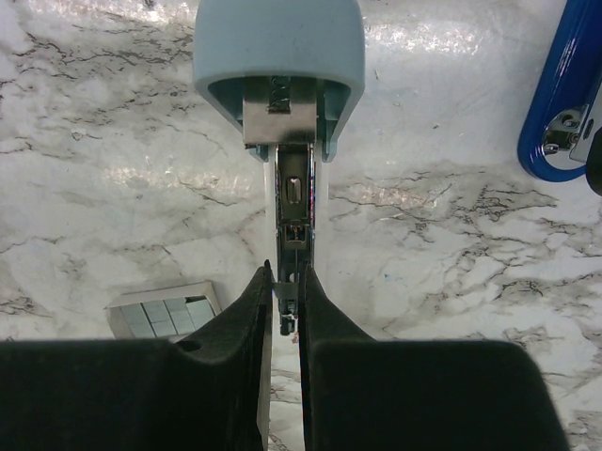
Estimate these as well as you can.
Q: Distance between the spot at pixel (52,28) and the slim plastic stapler near (277,47) please
a. 15.4 centimetres b. 33.7 centimetres
A: a
Q: Distance between the spot at pixel (167,122) and the spot at pixel (567,388) please
a. 45.8 centimetres b. 28.1 centimetres c. 17.3 centimetres d. 10.6 centimetres
A: b
Q: Distance between the spot at pixel (443,117) and the spot at pixel (79,106) please
a. 4.3 centimetres b. 8.4 centimetres c. 16.4 centimetres d. 32.1 centimetres
A: c
Q: Distance between the spot at pixel (317,250) and the spot at pixel (310,216) please
a. 2.5 centimetres b. 0.6 centimetres c. 4.8 centimetres d. 1.3 centimetres
A: c
Q: Work out whether the slim plastic stapler near (277,47) or the spot at pixel (167,122) is the more distant one.
a. the slim plastic stapler near (277,47) b. the spot at pixel (167,122)
A: b
Q: What is the depth value of the spot at pixel (317,250)?
a. 19.3 centimetres b. 33.9 centimetres c. 11.0 centimetres d. 59.3 centimetres
A: a
